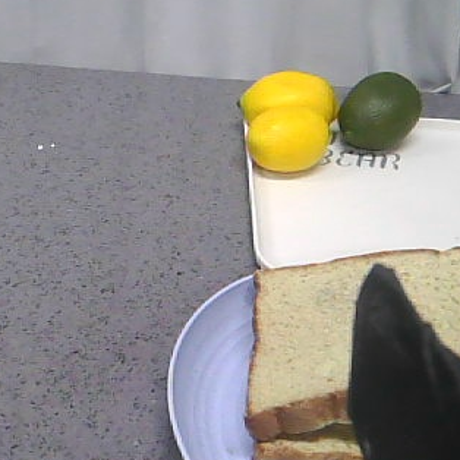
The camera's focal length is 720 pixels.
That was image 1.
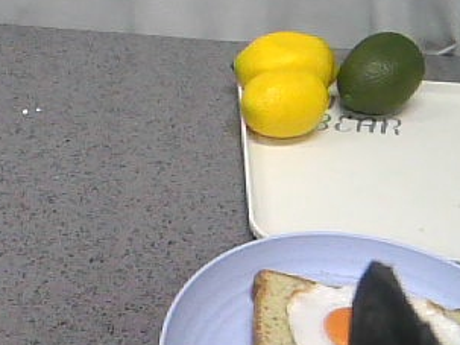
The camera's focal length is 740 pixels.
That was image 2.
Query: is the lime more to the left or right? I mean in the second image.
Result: Right.
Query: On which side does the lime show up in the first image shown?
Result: Right.
